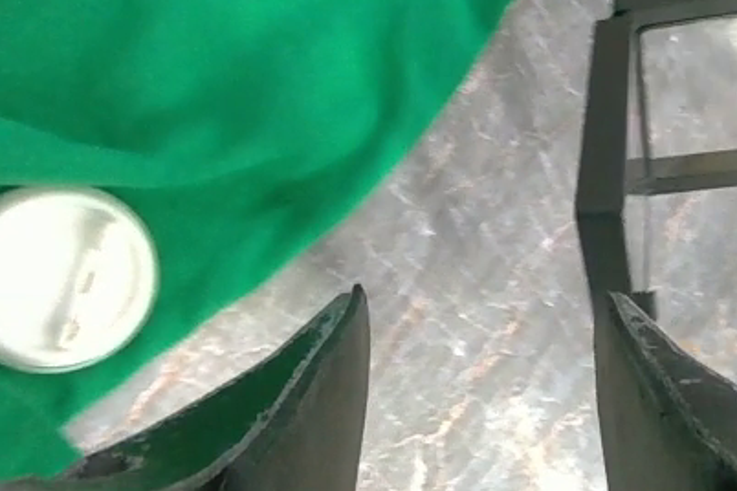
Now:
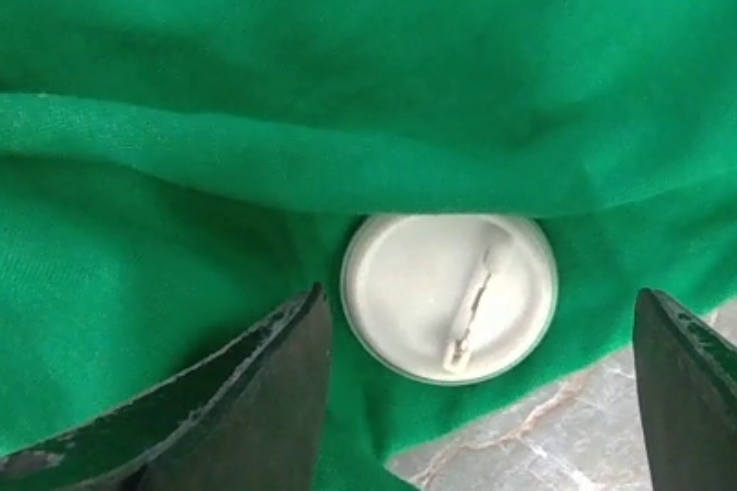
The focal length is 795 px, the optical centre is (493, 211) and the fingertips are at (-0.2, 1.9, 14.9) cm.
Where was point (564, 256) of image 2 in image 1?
[159, 237]
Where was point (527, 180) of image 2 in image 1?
[132, 163]
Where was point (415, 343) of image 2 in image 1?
[27, 334]
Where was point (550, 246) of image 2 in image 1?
[148, 228]
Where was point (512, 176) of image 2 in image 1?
[120, 160]
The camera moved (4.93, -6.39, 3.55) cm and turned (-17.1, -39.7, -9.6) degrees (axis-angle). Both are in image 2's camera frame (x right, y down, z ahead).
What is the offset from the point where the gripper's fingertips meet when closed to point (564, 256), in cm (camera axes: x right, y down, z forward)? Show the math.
Match in image 1: (159, 237)
Lens distortion: small
Without the rotation = (159, 237) rotated by (17.1, 39.7, 9.6) degrees = (757, -20)
Disparity in y = -20 - 256 = -276 px
Pixels from centre = -20 - 211 = -231 px
Depth = (focal length * move down - pixels from centre * move ahead) / disparity = (795 * (-6.39) - (-231) * 3.55) / (-276) = (-5080.05 - (-820.05)) / (-276) = -4260 / (-276) = 15.4 cm
Right of the camera = (x - centre x) * depth / focal length = (564 - 493) * 15.4 / 795 = 1.4 cm
Down from the camera = (y - centre y) * depth / focal length = (256 - 211) * 15.4 / 795 = 0.9 cm
From the fingertips = (right, down, depth) - fingertips = (1.4, 0.9, 15.4) - (-0.2, 1.9, 14.9) = (1.6, -1.0, 0.5) cm
Would the fingertips close on that exact spot? maybe
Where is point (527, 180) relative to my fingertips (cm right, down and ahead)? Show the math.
Match in image 1: (132, 163)
Lens distortion: small
Without the rotation = (132, 163) rotated by (17.1, 39.7, 9.6) degrees = (743, -100)
Disparity in y = -100 - 180 = -280 px
Pixels from centre = -100 - 211 = -311 px
Depth = (focal length * move down - pixels from centre * move ahead) / disparity = (795 * (-6.39) - (-311) * 3.55) / (-280) = (-5080.05 - (-1104.05)) / (-280) = -3976 / (-280) = 14.2 cm
Right of the camera = (x - centre x) * depth / focal length = (527 - 493) * 14.2 / 795 = 0.6 cm
Down from the camera = (y - centre y) * depth / focal length = (180 - 211) * 14.2 / 795 = -0.6 cm
From the fingertips = (right, down, depth) - fingertips = (0.6, -0.6, 14.2) - (-0.2, 1.9, 14.9) = (0.8, -2.5, -0.7) cm
Would the fingertips close on that exact spot? no
